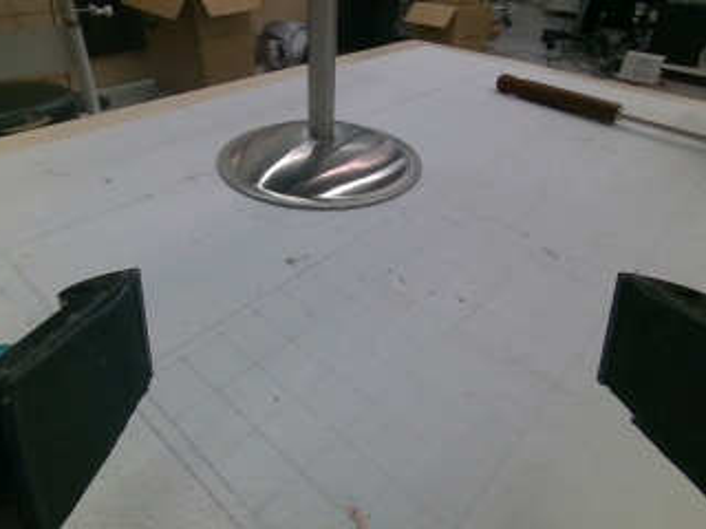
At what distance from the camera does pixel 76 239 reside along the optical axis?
0.854ft

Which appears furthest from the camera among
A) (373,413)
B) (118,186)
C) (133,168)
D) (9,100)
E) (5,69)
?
(5,69)

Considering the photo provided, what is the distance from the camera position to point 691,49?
285.8 cm

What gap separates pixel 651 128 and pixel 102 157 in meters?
0.501

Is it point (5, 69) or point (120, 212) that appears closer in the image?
point (120, 212)

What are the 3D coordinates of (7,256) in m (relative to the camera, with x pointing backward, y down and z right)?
(-0.242, -0.004, -0.183)

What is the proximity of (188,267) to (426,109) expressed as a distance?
32.9 centimetres

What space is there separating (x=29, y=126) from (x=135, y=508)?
1.056m

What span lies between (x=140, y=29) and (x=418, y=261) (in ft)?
7.942

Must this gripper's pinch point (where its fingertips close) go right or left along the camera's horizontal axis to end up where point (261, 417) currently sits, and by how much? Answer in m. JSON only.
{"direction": "left", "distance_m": 0.037}

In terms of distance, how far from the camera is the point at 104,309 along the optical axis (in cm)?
7.5

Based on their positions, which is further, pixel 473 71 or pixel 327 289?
pixel 473 71

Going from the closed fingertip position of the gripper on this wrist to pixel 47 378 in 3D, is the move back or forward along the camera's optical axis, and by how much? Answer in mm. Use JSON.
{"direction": "back", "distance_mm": 54}

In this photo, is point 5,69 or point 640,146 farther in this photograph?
point 5,69

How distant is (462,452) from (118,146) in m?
0.336

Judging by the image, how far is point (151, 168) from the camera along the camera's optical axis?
338mm

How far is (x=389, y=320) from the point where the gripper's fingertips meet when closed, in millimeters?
113

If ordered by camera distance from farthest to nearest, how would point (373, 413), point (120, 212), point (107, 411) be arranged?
point (120, 212), point (373, 413), point (107, 411)

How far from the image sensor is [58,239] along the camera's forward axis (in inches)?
10.20

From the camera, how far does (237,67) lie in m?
2.028

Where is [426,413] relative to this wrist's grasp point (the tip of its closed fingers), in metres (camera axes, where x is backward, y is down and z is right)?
(-0.070, 0.049, 0.025)

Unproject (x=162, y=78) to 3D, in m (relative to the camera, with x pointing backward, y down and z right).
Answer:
(-2.177, -0.868, -0.889)

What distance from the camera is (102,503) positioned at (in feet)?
0.474

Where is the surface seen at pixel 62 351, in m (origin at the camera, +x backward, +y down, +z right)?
(-0.064, 0.012, -0.040)

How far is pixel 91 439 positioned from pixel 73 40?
1.905m

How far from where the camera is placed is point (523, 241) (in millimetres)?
293

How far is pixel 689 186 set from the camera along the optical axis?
0.377 metres
